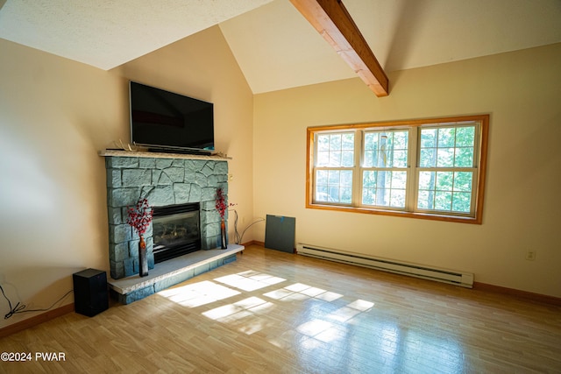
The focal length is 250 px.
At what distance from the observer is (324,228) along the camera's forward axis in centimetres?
424

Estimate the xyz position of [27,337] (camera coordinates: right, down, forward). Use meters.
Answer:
(-2.21, 1.32, 2.18)

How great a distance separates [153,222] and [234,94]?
2.53 metres

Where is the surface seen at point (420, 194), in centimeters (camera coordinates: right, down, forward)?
(202, 10, 361)

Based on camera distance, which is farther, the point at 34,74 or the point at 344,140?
the point at 344,140

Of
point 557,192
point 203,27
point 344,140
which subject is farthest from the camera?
point 344,140

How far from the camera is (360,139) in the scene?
3.96 metres

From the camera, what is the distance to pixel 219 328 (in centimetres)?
233

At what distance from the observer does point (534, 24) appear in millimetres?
2693

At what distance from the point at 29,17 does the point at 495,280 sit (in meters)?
5.27

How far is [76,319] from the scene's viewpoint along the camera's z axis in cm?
246

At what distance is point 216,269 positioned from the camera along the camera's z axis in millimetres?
3748

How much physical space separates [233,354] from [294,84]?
3.95 m

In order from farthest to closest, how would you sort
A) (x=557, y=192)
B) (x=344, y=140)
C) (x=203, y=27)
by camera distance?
(x=344, y=140) > (x=557, y=192) > (x=203, y=27)

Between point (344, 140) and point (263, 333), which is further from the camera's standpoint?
point (344, 140)

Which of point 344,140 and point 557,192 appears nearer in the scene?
point 557,192

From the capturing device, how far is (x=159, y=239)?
3398 mm

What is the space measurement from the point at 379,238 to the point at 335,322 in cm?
173

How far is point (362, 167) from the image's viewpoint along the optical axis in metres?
3.98

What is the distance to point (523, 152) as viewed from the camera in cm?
293

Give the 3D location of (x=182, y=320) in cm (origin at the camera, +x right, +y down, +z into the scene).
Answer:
(-96, 131, 246)

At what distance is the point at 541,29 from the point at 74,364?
17.7ft

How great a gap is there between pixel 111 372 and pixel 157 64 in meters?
3.26
